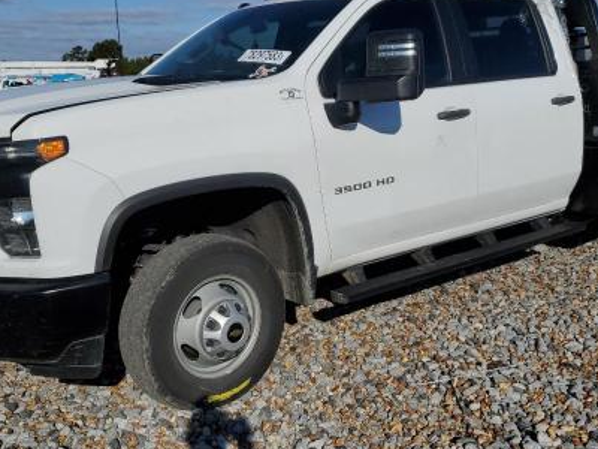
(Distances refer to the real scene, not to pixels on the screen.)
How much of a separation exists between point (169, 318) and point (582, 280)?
11.0 feet

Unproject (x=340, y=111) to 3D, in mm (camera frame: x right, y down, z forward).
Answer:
(209, -571, 3810)

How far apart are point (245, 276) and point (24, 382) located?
4.65 feet

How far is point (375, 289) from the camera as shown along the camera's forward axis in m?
4.07

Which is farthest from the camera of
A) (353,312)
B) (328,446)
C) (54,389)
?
(353,312)

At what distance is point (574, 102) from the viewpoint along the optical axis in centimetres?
514

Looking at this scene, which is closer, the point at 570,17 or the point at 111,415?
the point at 111,415

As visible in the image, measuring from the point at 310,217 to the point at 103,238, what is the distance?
3.54 ft

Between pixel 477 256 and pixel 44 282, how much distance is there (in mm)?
2638

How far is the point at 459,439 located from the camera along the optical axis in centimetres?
335

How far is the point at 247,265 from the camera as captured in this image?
3.61 m

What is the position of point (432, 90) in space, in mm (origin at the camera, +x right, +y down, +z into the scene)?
(764, -763, 4272)

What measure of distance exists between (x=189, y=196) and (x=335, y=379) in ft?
4.31

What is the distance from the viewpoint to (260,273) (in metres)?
3.67

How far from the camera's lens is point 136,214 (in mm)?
3372

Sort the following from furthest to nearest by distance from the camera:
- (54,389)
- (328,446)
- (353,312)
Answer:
(353,312)
(54,389)
(328,446)

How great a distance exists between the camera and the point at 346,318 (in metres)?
4.90

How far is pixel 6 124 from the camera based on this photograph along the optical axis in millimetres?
3115

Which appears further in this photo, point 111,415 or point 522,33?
point 522,33

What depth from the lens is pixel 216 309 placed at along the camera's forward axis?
3591 mm

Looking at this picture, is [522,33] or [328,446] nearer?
[328,446]

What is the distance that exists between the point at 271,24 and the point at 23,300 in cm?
218

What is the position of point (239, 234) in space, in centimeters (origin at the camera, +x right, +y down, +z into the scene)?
(-31, 5, 401)
